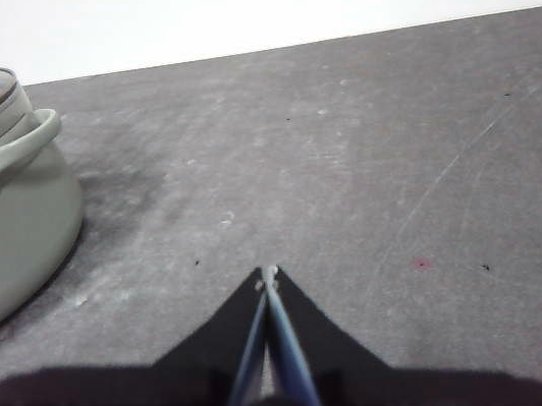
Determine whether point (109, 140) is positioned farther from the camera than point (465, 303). Yes
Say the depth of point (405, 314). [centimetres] 26.5 centimeters
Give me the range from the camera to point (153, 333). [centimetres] 29.5 centimeters
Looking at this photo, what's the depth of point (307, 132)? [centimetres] 48.0 centimeters
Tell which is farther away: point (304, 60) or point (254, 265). Point (304, 60)
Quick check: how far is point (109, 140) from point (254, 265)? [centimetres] 33.7 centimeters
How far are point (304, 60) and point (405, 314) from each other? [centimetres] 49.7 centimeters
